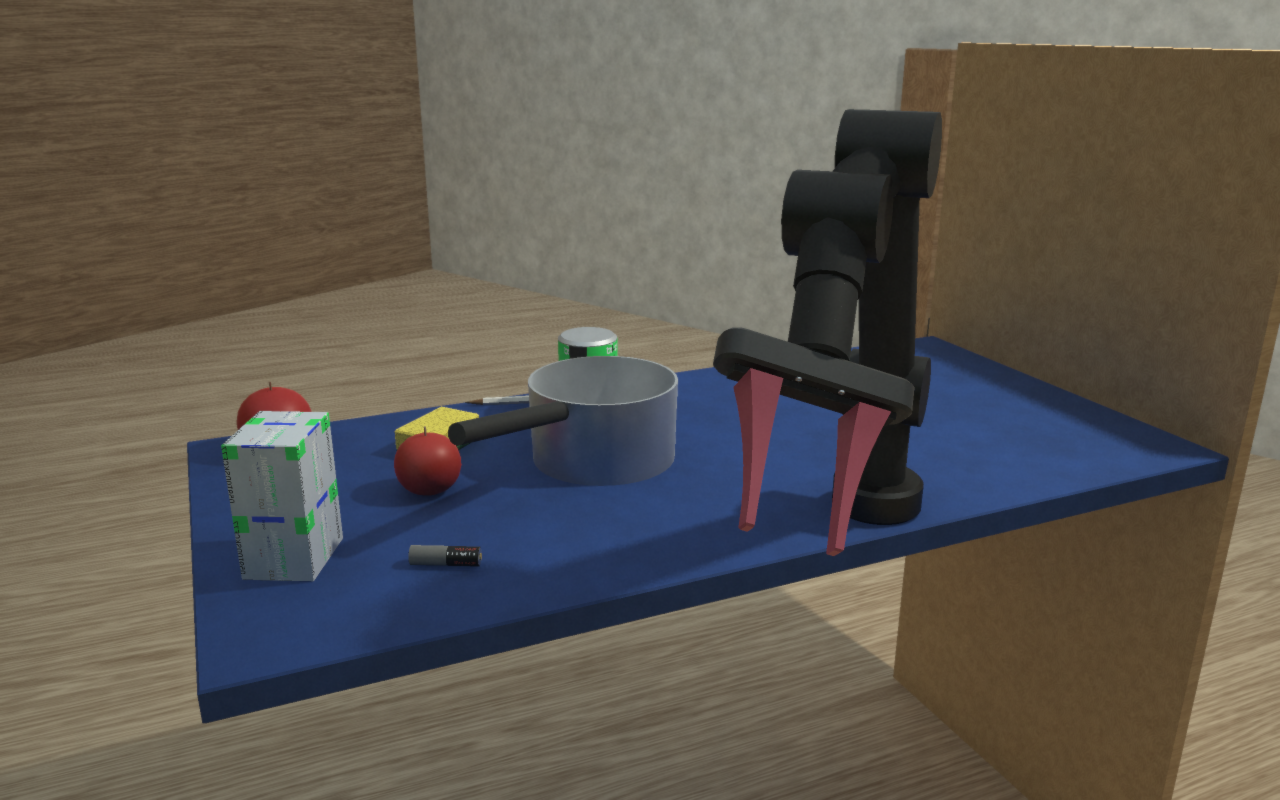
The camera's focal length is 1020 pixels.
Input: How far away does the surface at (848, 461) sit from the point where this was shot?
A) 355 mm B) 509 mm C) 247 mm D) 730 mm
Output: D) 730 mm
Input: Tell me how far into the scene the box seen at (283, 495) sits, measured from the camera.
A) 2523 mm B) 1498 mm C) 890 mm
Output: C) 890 mm
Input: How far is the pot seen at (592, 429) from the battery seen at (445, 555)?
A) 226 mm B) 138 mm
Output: A) 226 mm
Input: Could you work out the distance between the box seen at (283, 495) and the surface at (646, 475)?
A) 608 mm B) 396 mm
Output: B) 396 mm
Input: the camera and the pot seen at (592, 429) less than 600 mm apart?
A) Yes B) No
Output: B) No
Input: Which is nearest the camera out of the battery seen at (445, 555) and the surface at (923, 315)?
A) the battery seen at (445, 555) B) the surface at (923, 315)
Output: A) the battery seen at (445, 555)
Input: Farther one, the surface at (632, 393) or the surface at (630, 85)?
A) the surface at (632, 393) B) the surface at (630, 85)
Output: B) the surface at (630, 85)
